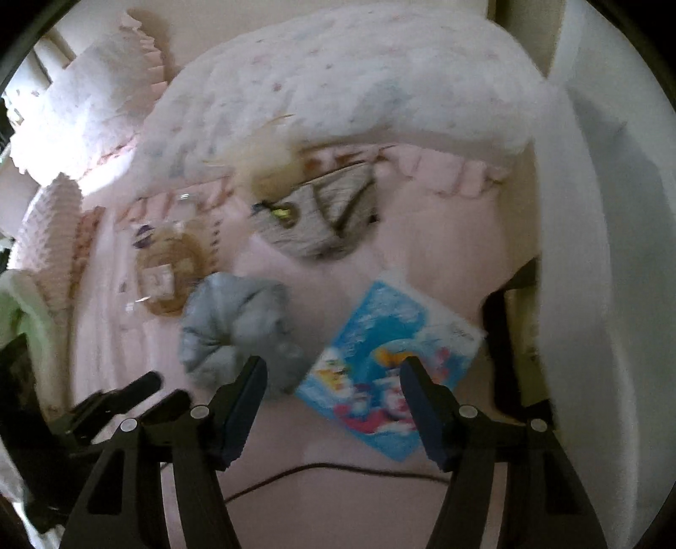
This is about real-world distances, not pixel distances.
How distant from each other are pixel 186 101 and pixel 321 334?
348mm

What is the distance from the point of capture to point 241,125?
0.231 meters

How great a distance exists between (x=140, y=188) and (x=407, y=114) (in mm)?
339

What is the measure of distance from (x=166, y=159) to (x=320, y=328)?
28.2 centimetres

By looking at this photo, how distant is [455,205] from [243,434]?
271mm

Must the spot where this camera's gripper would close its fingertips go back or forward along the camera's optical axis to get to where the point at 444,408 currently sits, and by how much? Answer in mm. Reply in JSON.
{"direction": "back", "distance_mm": 54}

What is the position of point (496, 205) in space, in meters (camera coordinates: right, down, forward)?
(0.181, -0.094, 0.234)

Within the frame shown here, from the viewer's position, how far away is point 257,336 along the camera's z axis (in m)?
0.178

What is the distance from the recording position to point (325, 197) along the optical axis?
9.05 inches

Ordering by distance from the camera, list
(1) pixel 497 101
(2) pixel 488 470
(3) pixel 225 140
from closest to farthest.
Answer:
(2) pixel 488 470 → (1) pixel 497 101 → (3) pixel 225 140

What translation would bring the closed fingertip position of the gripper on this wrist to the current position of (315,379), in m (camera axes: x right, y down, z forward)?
(-0.013, 0.017, 0.015)

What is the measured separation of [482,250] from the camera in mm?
222

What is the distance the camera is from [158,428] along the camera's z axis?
2.50 inches

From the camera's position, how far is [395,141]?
0.217 m

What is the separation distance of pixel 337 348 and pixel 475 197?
0.740ft

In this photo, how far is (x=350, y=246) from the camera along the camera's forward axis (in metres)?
0.241

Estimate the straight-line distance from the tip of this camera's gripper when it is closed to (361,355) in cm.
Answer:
2.2

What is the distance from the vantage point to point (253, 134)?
0.232m

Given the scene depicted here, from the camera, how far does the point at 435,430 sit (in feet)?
0.232

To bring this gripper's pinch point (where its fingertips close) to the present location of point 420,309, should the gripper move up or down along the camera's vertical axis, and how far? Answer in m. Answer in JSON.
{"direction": "up", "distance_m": 0.024}

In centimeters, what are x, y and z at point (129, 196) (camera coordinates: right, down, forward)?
(-29.5, -13.3, 26.1)

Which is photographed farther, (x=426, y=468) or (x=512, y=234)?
(x=512, y=234)

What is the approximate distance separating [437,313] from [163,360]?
0.892 ft

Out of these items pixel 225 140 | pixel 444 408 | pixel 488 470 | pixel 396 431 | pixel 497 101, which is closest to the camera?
pixel 488 470

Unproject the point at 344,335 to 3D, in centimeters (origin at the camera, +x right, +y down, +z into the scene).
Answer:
(0.5, 2.8, 15.1)

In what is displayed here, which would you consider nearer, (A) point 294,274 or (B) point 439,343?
(B) point 439,343

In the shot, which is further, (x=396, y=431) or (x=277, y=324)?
(x=277, y=324)
